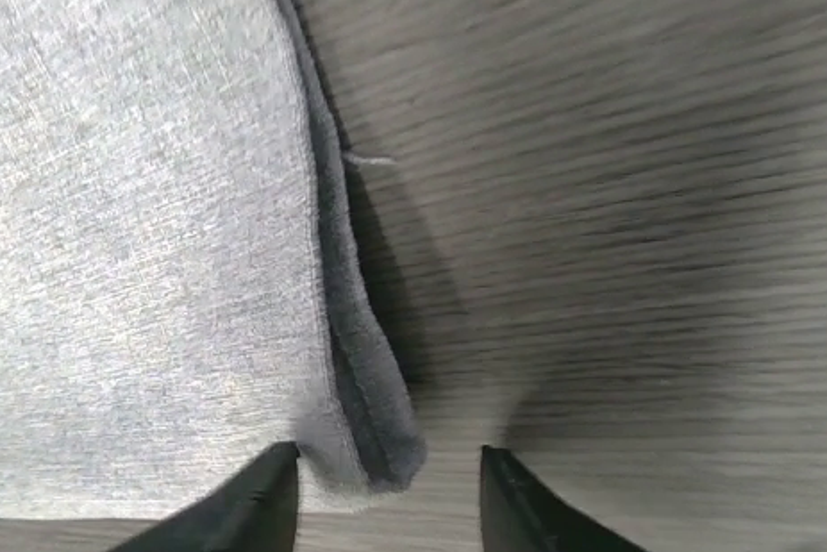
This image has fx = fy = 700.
[INFO] the cloth near (97, 293) depth (from camera) (inches): 7.1
[INFO] side shift to align with the cloth near (97, 293) (inches; use signs: + is right): -3.0
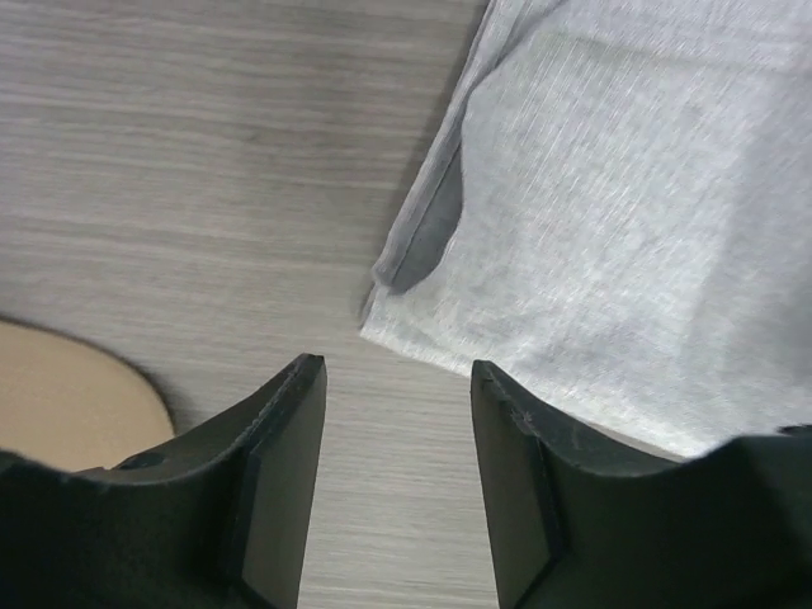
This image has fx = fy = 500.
[INFO] the tan cap near (78, 409) depth (from camera) (inches): 8.6
[INFO] side shift to align with the cloth near (599, 235) (inches; positive means right): 3.3
